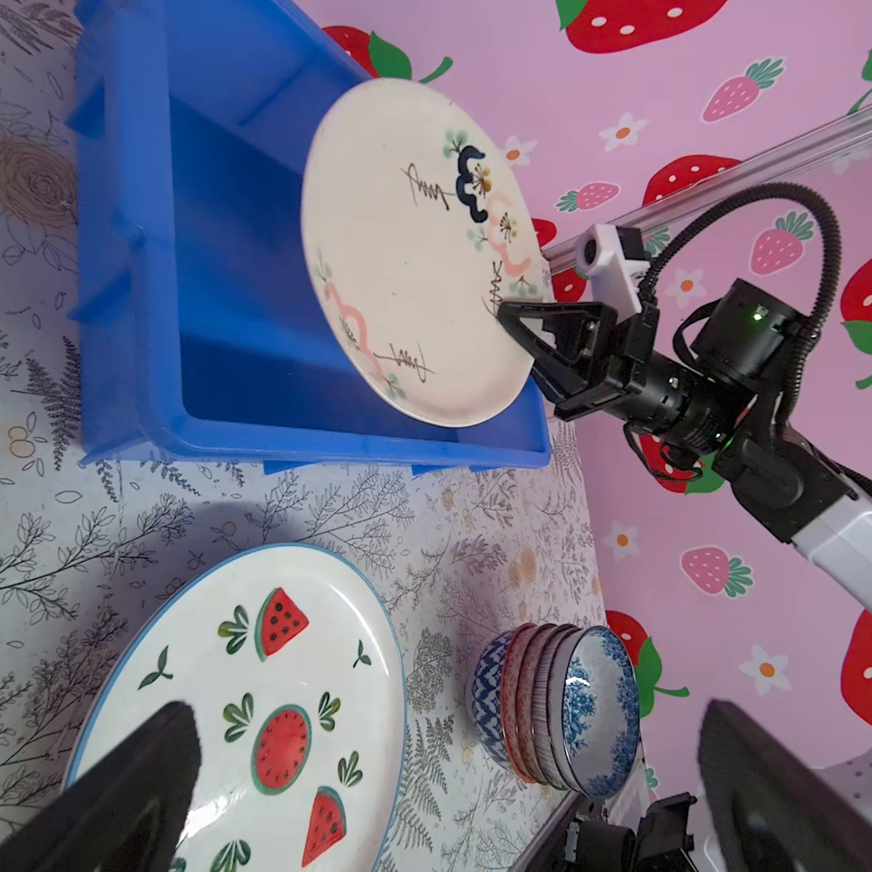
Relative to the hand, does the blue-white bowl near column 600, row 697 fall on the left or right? right
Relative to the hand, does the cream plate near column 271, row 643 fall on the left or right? left
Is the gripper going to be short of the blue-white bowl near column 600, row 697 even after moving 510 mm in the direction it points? no
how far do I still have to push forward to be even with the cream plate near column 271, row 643 15.1 cm
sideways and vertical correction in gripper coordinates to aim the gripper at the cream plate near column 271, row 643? left 9.9 cm and down 14.1 cm
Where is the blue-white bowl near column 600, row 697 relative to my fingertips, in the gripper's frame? right 13.5 cm, down 31.5 cm and forward 25.1 cm
